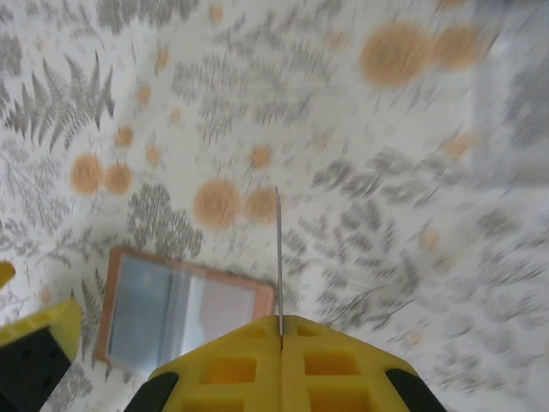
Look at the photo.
the rack at <515, 102> relative to the jaws, all three axes please
No need to be exact. 15 cm to the right, then 4 cm up, then 15 cm forward.
From the tips of the fingers, how far forward along the approach axis is the card holder at <185, 314>? No need to be exact. 14 cm.
Right or left: which way to slide the gripper toward the card holder at <185, 314>? Left.
